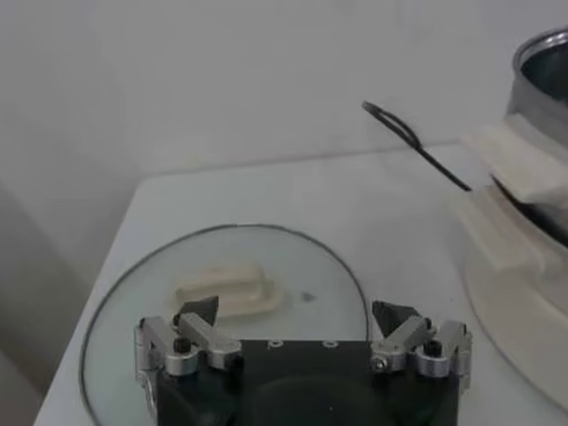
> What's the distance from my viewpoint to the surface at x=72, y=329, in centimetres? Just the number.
78.7
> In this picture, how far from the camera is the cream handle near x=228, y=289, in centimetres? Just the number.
34.6
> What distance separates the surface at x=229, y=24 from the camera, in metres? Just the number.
0.488
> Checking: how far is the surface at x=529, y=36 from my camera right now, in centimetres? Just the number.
52.4
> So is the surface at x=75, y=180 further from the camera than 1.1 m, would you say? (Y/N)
N
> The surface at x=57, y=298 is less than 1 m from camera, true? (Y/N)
Y
